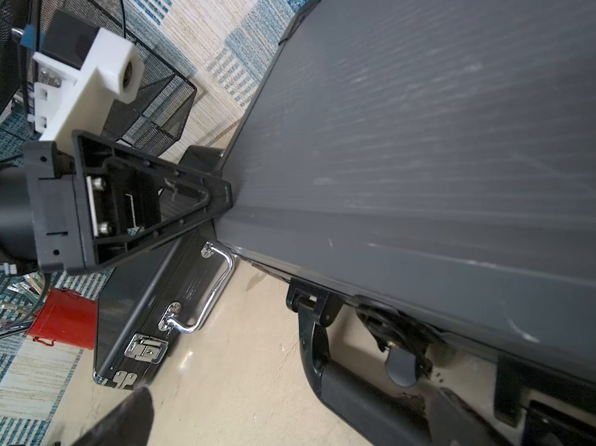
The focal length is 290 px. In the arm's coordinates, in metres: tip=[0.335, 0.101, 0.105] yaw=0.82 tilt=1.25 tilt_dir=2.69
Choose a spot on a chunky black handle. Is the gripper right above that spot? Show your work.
Chunky black handle: pixel (366, 401)
Going straight down, the gripper lands at: (396, 434)
Error right in the image ~ -0.013 m
Error up in the image ~ 0.015 m
Image right, in the arm's axes = (cos(yaw), sin(yaw)) = (cos(0.82), sin(0.82)) = (0.682, 0.731)
Image up, in the arm's axes = (-sin(yaw), cos(yaw)) = (-0.731, 0.682)
Move = error right * image right + error up * image up = -0.013 * (0.682, 0.731) + 0.015 * (-0.731, 0.682) = (-0.020, 0.001) m
Target = tip + move = (0.335, 0.101) + (-0.020, 0.001) = (0.315, 0.102) m
Distance to move = sqrt((-0.020)**2 + 0.001**2) = 0.02002 m
Lined up (within 0.02 m)? 0.02002 >= 0.02, so no
